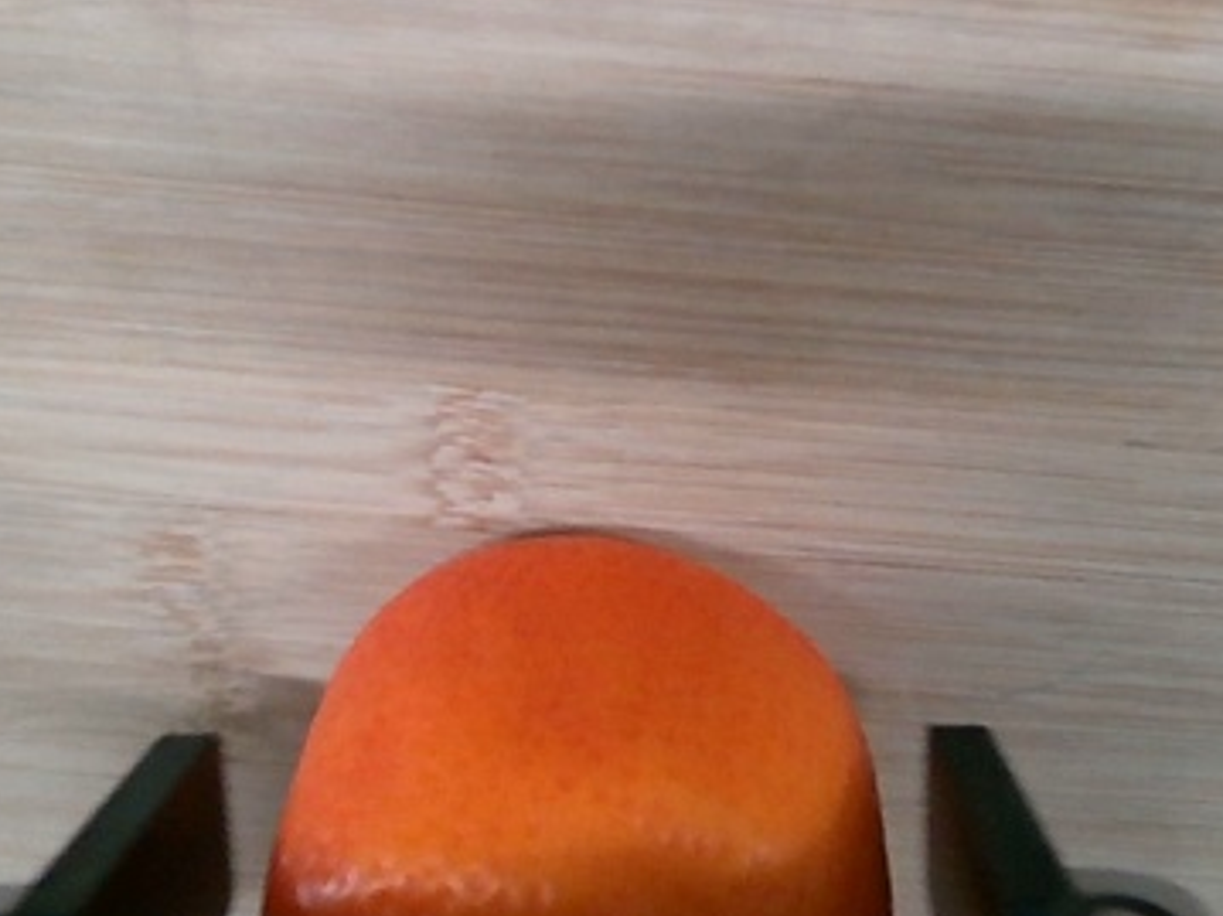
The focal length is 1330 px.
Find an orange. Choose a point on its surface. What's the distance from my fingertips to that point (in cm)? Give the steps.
Where the fingertips would meet: pixel (581, 826), depth ~ 16.4 cm
Orange: pixel (580, 866), depth ~ 11.7 cm
Ahead = object depth - fingertip depth = 11.7 - 16.4 = -4.7 cm
Right of the fingertips ~ 0.3 cm
Down from the fingertips ~ -1.4 cm
Total distance = sqrt(ahead**2 + right**2 + down**2) = sqrt((-4.7)**2 + 0.3**2 + (-1.4)**2) = 4.9 cm
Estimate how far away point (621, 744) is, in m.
0.123
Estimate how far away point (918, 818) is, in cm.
16.9
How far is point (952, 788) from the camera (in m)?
0.138
